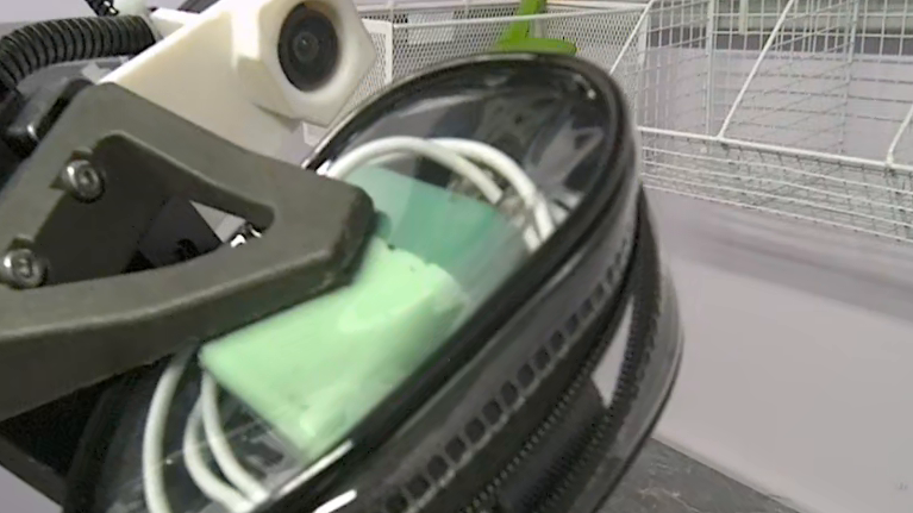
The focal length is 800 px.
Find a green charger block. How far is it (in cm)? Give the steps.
Location: (312, 368)
Edge pixels: (252, 411), (418, 256)
Span in pixels = sqrt((418 - 252)^2 + (411 - 256)^2) = 227 px
True span ≈ 3.2 cm
Distance from the camera = focal length * true span / span in pixels = 800 * 3.2 / 227 = 11.3 cm
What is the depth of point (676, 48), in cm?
69.5
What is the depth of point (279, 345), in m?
0.119
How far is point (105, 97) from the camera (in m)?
0.151
